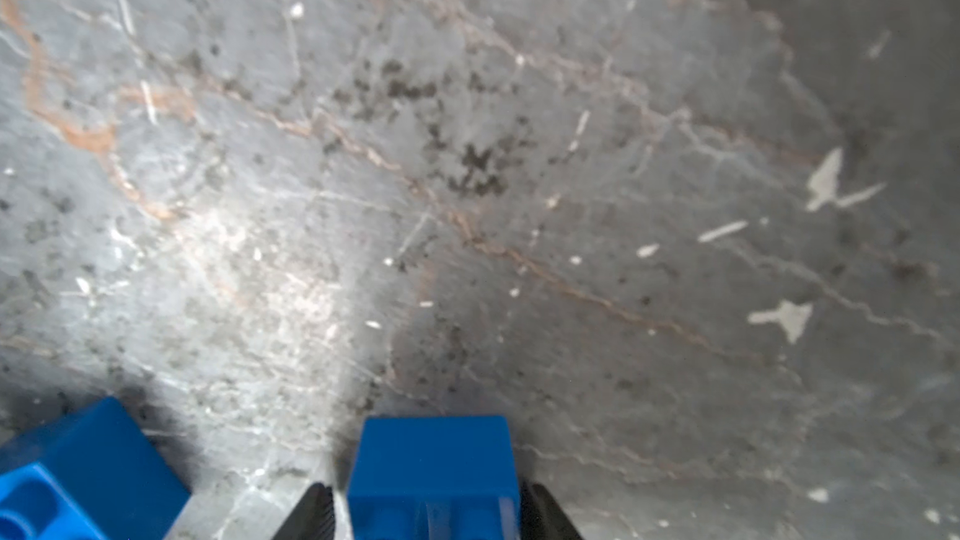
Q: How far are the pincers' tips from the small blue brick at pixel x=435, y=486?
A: About 0.8 in from the small blue brick at pixel x=435, y=486.
